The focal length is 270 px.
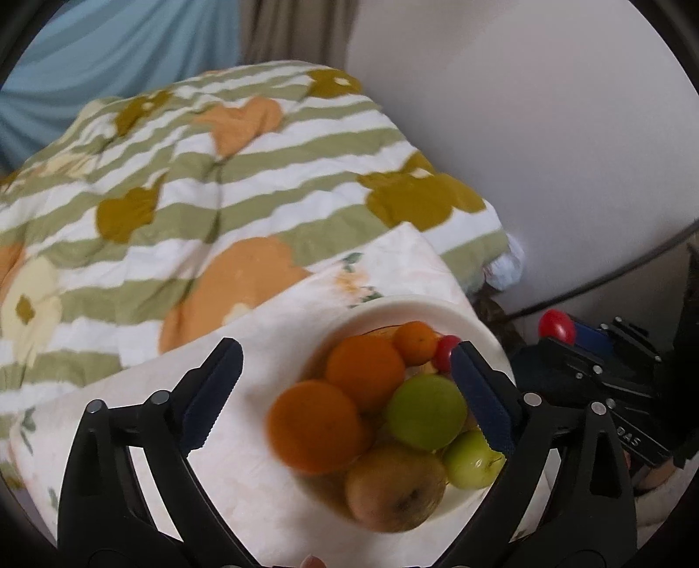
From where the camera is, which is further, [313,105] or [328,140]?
[313,105]

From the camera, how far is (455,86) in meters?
0.583

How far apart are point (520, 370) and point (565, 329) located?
461 mm

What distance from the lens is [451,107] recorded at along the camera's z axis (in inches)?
25.09

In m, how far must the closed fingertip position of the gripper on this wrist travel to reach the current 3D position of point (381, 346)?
0.060

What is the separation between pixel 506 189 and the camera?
609 millimetres

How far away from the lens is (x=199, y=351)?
20.7 centimetres

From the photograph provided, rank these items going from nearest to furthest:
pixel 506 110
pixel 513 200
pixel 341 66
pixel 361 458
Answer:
pixel 361 458 < pixel 506 110 < pixel 513 200 < pixel 341 66

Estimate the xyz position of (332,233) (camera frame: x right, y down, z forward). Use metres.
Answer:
(-0.024, -0.054, 0.425)

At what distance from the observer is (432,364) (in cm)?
20.1

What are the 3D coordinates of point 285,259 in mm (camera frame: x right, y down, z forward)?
(-95, -12, 398)

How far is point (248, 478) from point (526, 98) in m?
0.800

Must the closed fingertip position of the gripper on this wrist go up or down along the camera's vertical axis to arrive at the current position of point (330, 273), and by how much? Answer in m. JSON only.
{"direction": "up", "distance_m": 0.029}

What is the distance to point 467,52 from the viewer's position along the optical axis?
0.485m

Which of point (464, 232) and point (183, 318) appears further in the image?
point (464, 232)

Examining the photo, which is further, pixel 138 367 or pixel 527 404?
pixel 138 367

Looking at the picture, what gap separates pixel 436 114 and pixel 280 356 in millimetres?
800

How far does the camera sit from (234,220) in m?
0.468

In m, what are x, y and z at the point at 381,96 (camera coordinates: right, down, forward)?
(0.127, -0.642, 0.862)

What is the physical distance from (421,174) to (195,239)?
422 millimetres

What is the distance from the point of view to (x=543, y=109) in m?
0.407

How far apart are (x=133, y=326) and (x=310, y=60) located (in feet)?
4.070

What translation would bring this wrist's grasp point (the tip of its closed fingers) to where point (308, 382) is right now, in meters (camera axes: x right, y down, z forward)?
(-0.023, 0.032, 0.014)

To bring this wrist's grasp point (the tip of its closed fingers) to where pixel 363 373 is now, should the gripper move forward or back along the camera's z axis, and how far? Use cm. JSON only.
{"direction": "forward", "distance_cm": 3.5}

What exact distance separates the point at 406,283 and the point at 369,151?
17.77 inches

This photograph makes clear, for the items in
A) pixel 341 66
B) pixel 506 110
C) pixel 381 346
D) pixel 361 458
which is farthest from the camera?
pixel 341 66

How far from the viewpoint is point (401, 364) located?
0.181m
